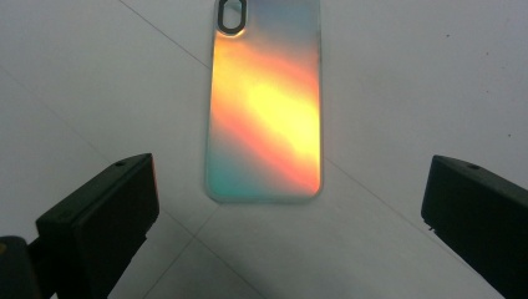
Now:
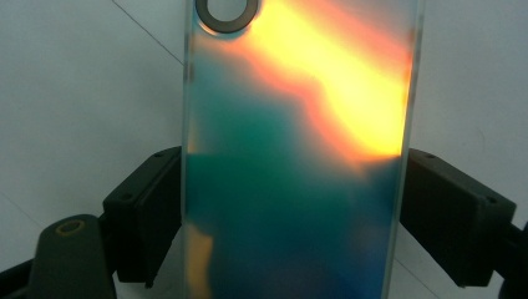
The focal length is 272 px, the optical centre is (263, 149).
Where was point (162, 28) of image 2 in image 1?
[182, 40]
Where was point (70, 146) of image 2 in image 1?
[123, 105]
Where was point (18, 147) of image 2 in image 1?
[91, 108]
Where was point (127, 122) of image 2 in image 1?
[159, 90]
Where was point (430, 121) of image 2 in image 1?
[331, 79]
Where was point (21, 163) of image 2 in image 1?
[92, 118]
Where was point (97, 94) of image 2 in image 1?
[143, 75]
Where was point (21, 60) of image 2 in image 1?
[100, 60]
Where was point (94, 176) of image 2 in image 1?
[137, 122]
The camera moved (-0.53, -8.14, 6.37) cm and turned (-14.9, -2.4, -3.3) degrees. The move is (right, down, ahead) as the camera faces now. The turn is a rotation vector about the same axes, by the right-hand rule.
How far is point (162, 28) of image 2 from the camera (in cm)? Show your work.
In image 1: (182, 40)
Lens distortion: small
Without the rotation = (182, 40) rotated by (14.9, 2.4, 3.3) degrees = (192, -57)
Disparity in y = -57 - 28 = -85 px
Pixels from centre = -57 - 149 = -206 px
Depth = (focal length · move down - pixels from centre · move ahead) / disparity = (272 · (-8.14) - (-206) · 6.37) / (-85) = (-2214.08 - (-1312.22)) / (-85) = -901.86 / (-85) = 10.6 cm
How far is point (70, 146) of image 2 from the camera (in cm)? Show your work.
In image 1: (123, 105)
Lens distortion: small
Without the rotation = (123, 105) rotated by (14.9, 2.4, 3.3) degrees = (131, 21)
Disparity in y = 21 - 146 = -125 px
Pixels from centre = 21 - 149 = -128 px
Depth = (focal length · move down - pixels from centre · move ahead) / disparity = (272 · (-8.14) - (-128) · 6.37) / (-125) = (-2214.08 - (-815.36)) / (-125) = -1398.72 / (-125) = 11.2 cm
